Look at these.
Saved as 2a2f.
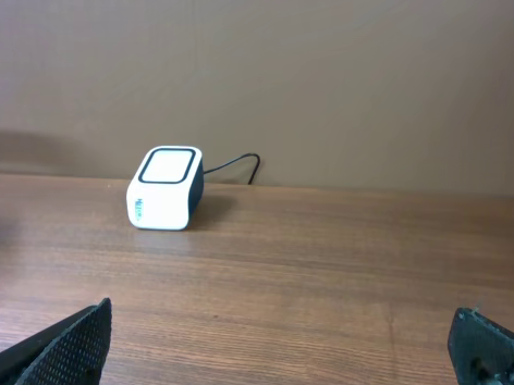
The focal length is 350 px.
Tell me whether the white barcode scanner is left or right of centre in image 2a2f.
left
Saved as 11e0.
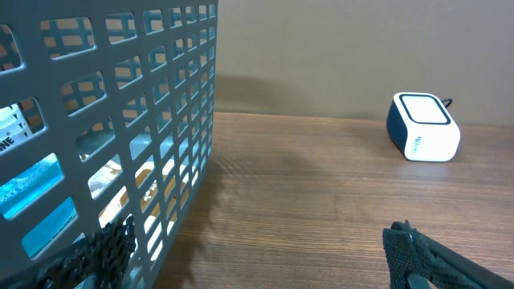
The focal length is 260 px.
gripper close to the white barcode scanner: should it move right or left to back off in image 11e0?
left
